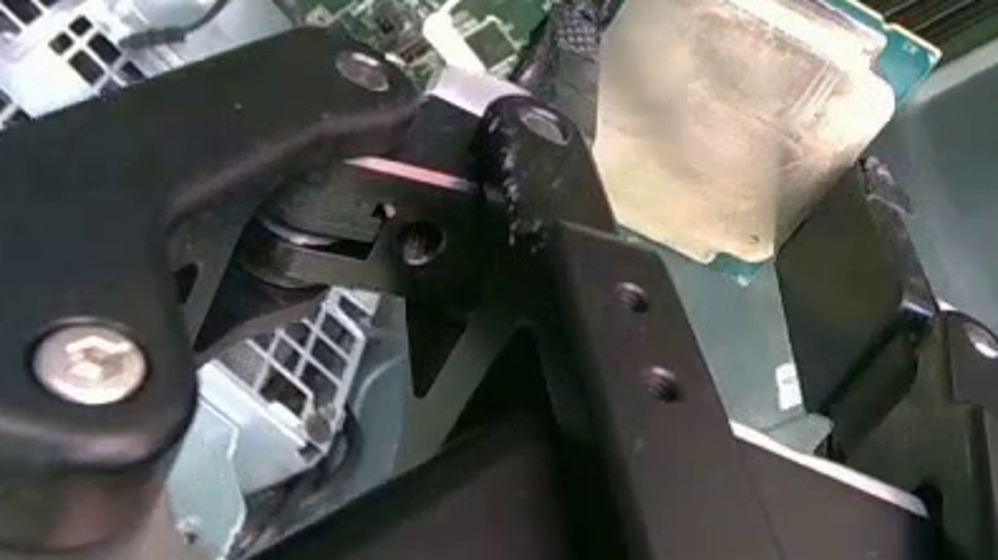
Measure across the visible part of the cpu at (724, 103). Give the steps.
Actual size ≈ 4.2 cm
Edges: (599, 29), (842, 173)
Size in the image = √((842 - 599)² + (173 - 29)²) = 282 px
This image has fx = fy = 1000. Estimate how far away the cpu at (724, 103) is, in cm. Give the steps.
Depth = focal length · actual size / size in the image = 1000 · 4.2 / 282 = 14.9 cm
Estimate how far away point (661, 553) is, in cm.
6.4
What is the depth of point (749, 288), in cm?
31.9
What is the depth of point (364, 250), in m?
0.106
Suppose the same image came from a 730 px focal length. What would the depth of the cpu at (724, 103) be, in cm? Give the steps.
Depth = focal length · actual size / size in the image = 730 · 4.2 / 282 = 10.9 cm
